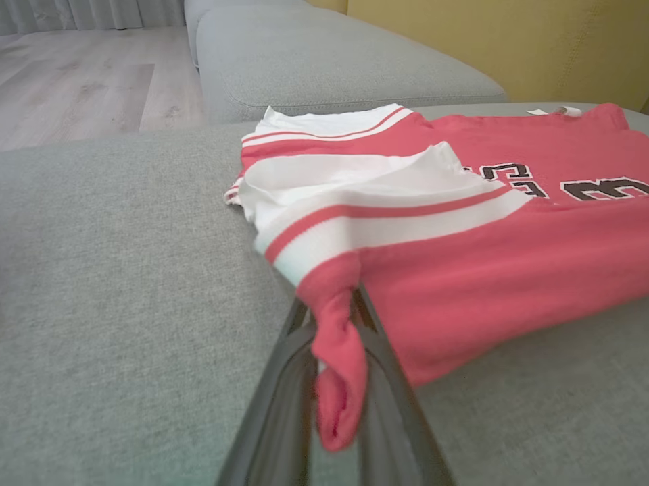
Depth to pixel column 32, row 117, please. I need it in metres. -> 1.284 metres
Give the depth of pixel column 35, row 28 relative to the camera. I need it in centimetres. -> 262.3 centimetres
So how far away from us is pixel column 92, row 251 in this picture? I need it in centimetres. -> 17.1 centimetres
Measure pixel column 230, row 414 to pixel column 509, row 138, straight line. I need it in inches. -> 12.2 inches
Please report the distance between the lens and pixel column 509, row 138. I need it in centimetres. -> 29.3 centimetres
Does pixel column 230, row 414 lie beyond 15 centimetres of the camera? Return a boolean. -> false
